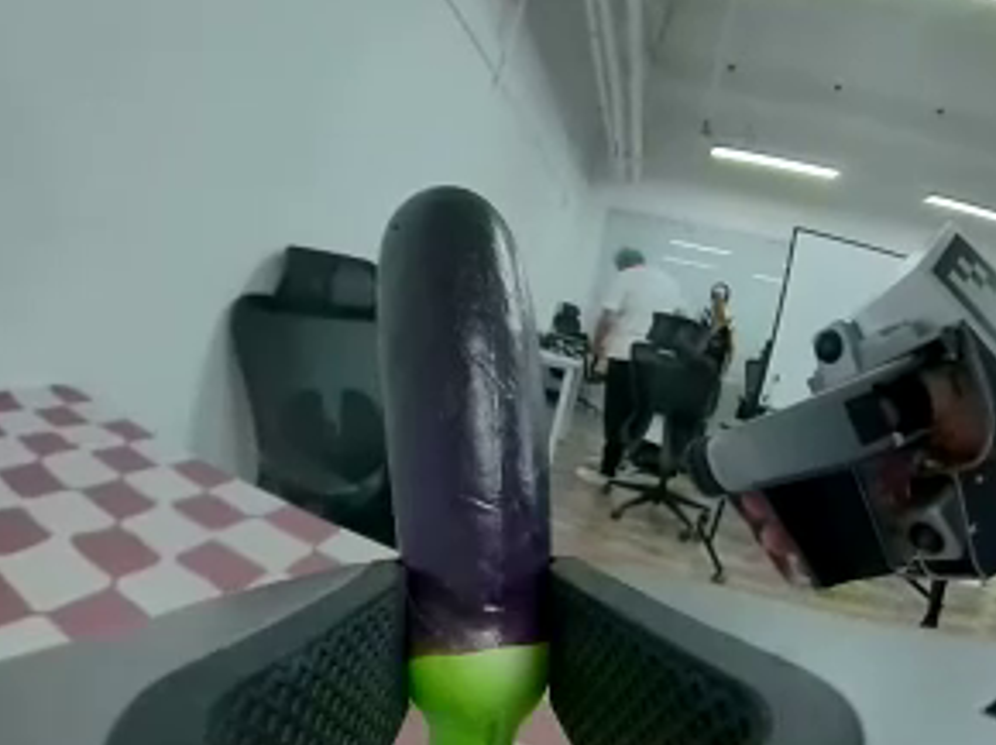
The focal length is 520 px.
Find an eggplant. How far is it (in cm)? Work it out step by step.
Location: (458, 420)
Edge pixels: (394, 506), (548, 493)
Size in the image = sqrt((548 - 394)**2 + (506 - 493)**2) = 155 px
Real size ~ 2.9 cm
Distance = focal length * real size / size in the image = 520 * 2.9 / 155 = 9.7 cm
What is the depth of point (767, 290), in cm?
475.5
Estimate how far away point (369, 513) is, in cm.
131.7
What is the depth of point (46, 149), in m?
0.67
